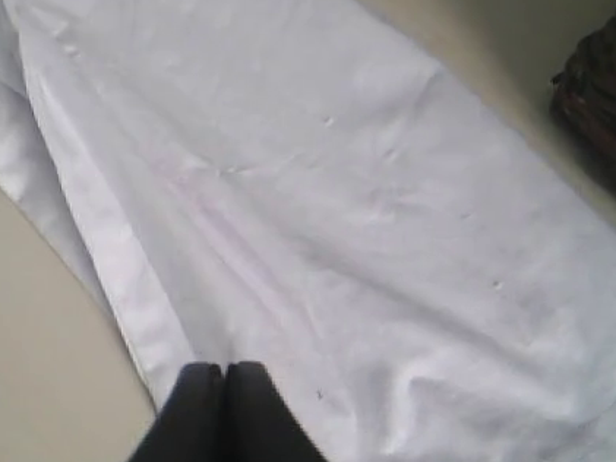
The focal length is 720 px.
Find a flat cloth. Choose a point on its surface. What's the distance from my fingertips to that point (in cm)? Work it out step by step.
Where the fingertips would meet: at (226, 415), depth: about 12.0 cm
Flat cloth: at (338, 186), depth: about 33.4 cm
Ahead = object depth - fingertip depth = 33.4 - 12.0 = 21.4 cm
Right of the fingertips: about 5.5 cm
Down from the fingertips: about -4.6 cm
Total distance = sqrt(ahead^2 + right^2 + down^2) = sqrt(21.4^2 + 5.5^2 + (-4.6)^2) = 22.6 cm
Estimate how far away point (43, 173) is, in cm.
35.1
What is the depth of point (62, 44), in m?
0.359
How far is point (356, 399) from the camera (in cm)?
31.3
